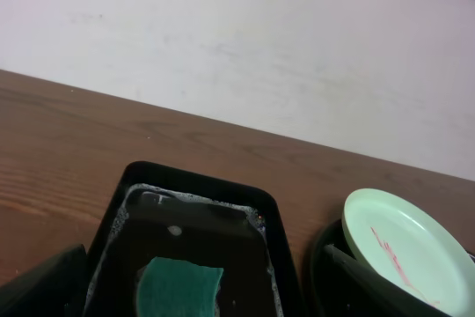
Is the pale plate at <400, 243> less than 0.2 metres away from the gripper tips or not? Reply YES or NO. NO
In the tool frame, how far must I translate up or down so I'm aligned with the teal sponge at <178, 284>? Down: 14 centimetres
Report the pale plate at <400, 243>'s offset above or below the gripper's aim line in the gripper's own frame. Down: 20 centimetres
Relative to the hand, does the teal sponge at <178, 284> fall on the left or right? Left
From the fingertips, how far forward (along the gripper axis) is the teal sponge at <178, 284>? 11 centimetres
